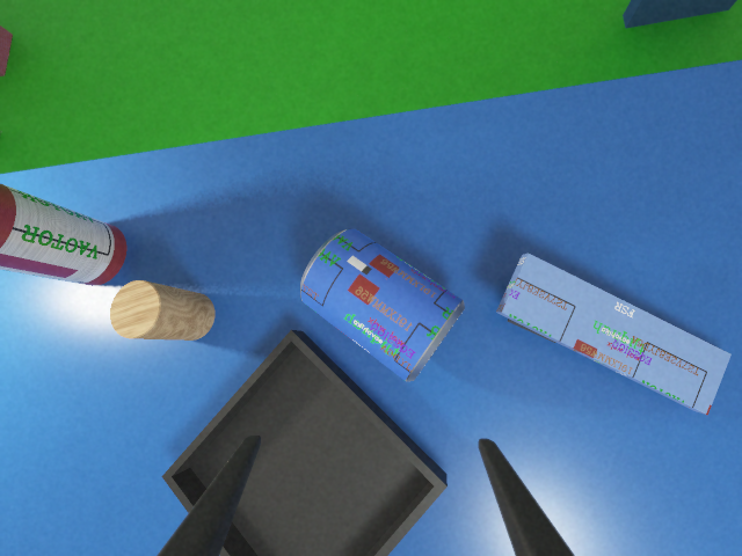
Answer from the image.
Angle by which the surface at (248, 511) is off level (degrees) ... 0 deg
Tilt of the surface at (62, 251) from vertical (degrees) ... 0 deg
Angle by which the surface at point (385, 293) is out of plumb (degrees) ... 80 deg
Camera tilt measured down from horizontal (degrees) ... 75 deg
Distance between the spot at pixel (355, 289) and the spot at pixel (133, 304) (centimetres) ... 18 centimeters
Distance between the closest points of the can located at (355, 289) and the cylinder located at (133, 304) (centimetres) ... 11 centimeters
